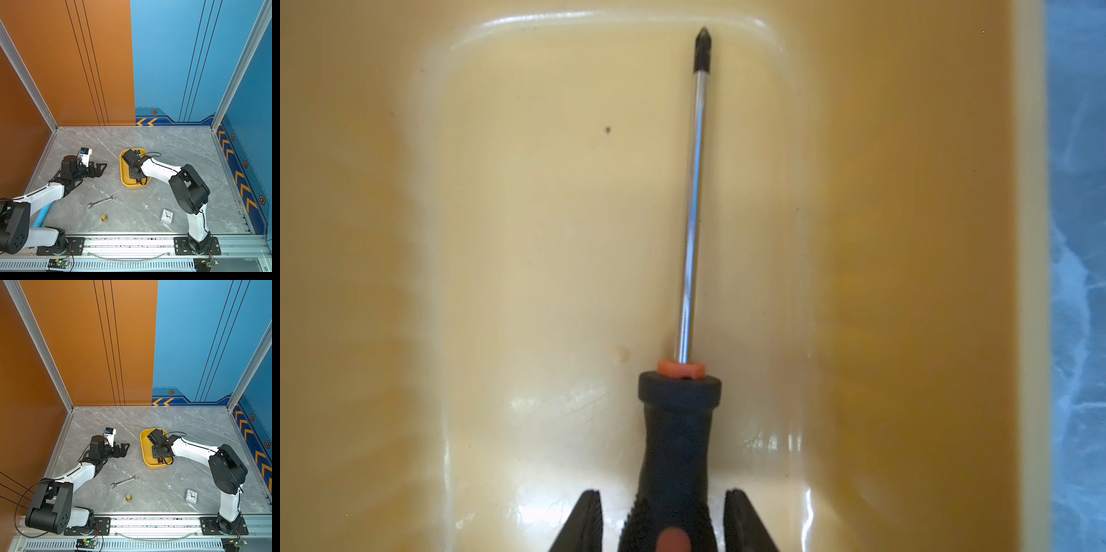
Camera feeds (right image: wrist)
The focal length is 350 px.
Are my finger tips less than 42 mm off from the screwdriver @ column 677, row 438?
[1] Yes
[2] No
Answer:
1
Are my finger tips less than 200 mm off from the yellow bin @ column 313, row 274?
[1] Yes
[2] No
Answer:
1
